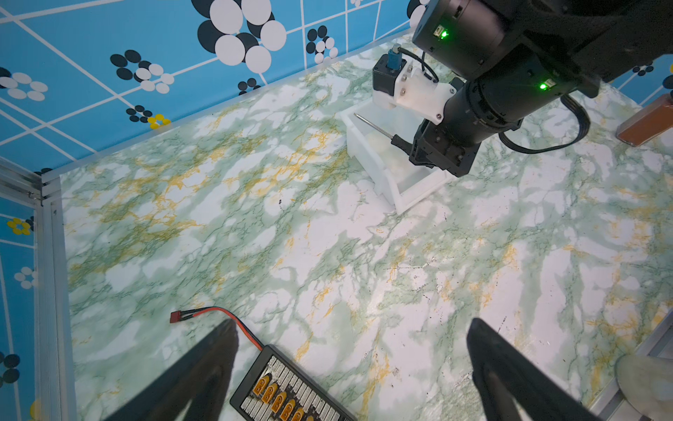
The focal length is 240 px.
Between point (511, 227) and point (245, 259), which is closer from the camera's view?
point (245, 259)

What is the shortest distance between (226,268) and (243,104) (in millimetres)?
321

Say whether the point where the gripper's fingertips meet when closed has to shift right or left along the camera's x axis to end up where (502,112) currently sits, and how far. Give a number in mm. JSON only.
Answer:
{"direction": "right", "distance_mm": 133}

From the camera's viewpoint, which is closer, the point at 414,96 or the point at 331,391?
the point at 414,96

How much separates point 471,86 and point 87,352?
550 millimetres

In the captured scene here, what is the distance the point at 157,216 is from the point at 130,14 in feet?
0.958

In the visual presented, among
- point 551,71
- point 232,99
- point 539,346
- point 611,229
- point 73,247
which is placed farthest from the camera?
point 232,99

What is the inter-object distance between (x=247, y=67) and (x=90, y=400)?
0.548m

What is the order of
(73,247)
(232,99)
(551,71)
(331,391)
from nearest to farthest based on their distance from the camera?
(551,71) < (331,391) < (73,247) < (232,99)

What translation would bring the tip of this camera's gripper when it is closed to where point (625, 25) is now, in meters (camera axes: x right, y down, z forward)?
(0.146, -0.135, 0.029)

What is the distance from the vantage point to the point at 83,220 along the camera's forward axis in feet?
1.261

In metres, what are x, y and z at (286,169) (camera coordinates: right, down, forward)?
(-0.117, -0.046, 0.437)

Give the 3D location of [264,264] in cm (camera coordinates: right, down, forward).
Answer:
(-13.2, 10.0, 36.4)

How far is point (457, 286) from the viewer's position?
0.358 metres

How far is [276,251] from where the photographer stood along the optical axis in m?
0.373

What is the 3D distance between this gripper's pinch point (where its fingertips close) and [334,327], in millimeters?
267

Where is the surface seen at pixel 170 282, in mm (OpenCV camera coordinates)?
(-268, 120, 350)

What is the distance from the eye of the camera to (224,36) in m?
0.447

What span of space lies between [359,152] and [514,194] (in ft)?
0.947

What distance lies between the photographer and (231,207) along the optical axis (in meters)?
0.402

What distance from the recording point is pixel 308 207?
40.6 cm

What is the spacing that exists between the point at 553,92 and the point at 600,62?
3.2 cm

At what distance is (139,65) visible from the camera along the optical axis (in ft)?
1.331

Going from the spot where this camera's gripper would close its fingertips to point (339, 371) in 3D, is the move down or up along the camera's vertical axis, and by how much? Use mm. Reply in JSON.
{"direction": "down", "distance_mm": 165}

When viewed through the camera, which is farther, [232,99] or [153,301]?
[232,99]

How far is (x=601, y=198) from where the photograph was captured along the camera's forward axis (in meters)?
0.426

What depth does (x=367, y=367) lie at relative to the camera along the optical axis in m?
0.312
